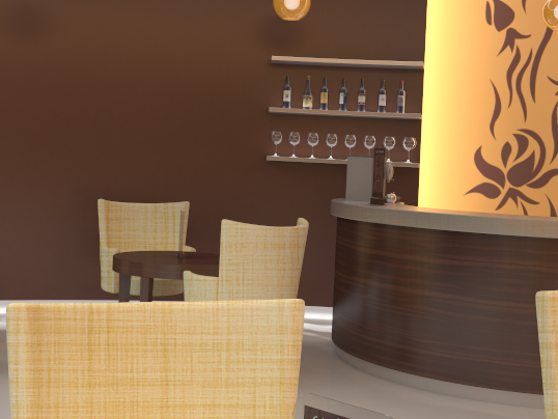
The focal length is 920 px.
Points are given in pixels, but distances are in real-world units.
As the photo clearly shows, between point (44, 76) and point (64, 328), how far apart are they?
5881mm

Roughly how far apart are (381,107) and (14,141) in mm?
3136

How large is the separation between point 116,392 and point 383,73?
618cm

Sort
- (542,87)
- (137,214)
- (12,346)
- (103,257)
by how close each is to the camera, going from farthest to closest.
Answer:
(542,87) > (137,214) > (103,257) > (12,346)

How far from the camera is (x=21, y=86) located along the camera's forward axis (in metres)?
7.65

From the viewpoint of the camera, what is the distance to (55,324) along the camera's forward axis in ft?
7.11

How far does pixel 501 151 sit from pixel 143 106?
11.0 ft

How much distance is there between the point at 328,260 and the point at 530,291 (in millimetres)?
2989

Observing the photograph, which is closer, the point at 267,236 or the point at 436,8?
the point at 267,236

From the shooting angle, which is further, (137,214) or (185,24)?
(185,24)

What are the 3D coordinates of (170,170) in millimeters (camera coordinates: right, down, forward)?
(-952, -343, 8062)

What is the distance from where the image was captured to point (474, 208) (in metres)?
8.71

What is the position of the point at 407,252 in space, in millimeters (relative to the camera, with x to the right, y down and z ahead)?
(801, 267, 5794)

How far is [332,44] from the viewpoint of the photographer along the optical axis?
26.6 ft

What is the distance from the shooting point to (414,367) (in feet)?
18.9

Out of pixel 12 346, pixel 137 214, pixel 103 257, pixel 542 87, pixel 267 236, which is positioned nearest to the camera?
pixel 12 346

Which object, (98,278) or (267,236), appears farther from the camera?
(98,278)

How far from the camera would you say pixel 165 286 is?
22.2 ft

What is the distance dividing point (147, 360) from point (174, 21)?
6032 millimetres

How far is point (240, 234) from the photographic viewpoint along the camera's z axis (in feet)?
17.3

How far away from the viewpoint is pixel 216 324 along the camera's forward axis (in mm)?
2372

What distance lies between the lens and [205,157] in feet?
26.6

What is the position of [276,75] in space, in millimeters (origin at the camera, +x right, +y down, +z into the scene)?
(-24, -1196, 8131)
